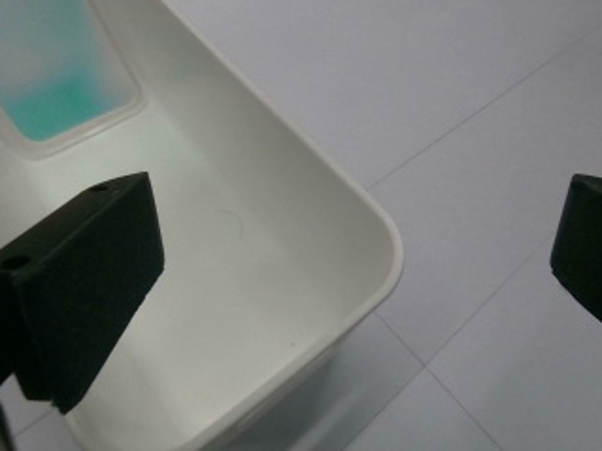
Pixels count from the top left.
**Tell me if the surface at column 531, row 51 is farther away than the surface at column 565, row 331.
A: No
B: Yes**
B

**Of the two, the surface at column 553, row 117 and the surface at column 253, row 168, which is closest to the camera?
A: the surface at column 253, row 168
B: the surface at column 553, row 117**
A

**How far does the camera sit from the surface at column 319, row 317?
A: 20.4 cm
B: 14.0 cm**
A

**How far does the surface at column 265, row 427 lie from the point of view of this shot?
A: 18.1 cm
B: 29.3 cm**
A

